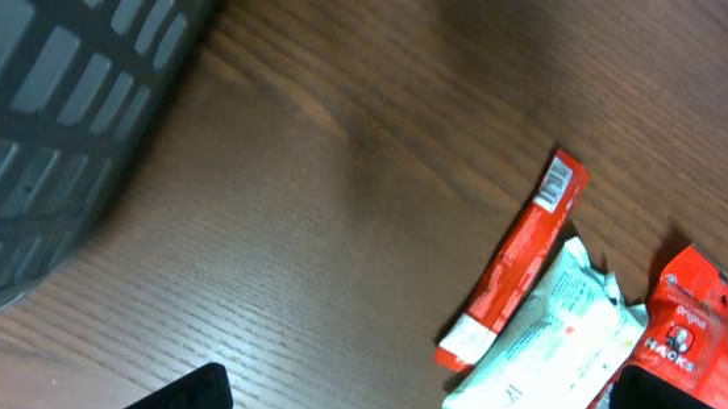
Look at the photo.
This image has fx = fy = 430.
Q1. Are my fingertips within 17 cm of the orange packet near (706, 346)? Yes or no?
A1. no

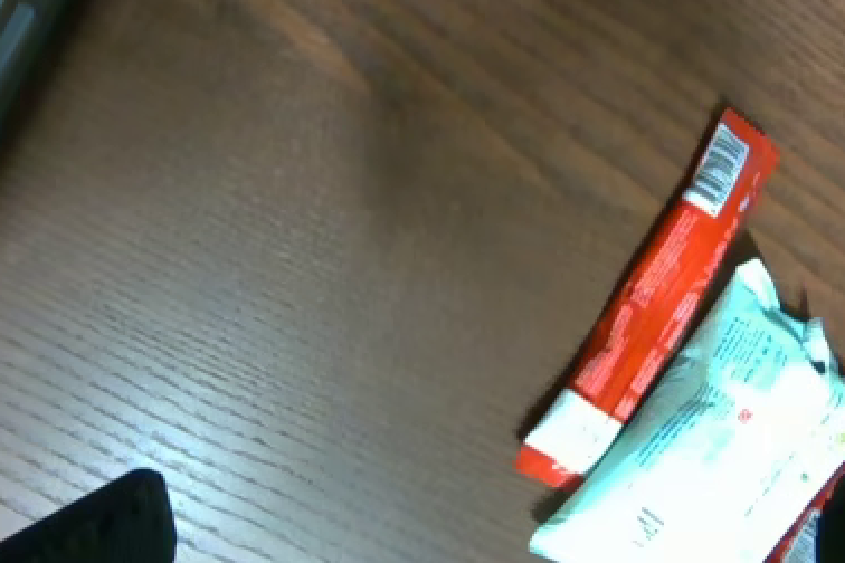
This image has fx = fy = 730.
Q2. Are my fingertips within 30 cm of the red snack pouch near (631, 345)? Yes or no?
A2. yes

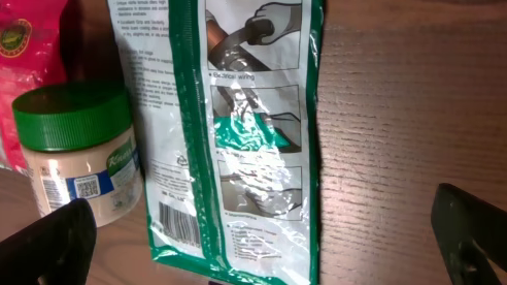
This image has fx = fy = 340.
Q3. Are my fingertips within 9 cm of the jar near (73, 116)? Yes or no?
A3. no

